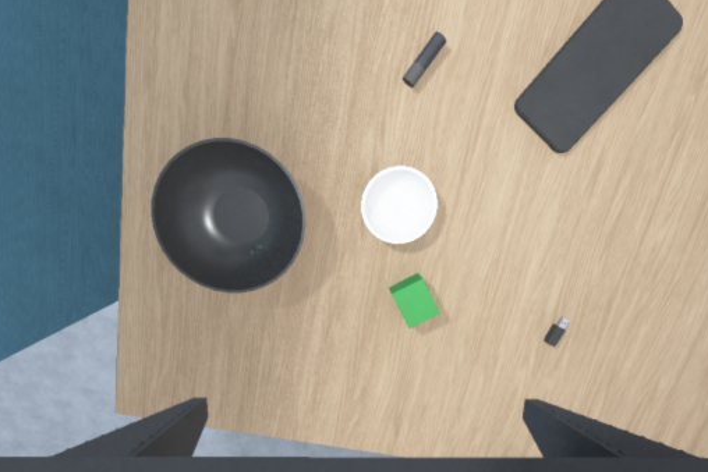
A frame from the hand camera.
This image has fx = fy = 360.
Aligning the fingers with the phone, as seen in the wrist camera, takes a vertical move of 0.20 m up.
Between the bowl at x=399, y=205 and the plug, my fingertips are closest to the bowl.
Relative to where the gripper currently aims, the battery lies 0.07 m to the right and 0.19 m up.
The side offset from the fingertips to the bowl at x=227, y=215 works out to 0.13 m to the left.
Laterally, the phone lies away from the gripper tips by 0.24 m to the right.
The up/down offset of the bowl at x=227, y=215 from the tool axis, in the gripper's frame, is 0.05 m up.
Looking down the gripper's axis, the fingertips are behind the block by 0.27 m.
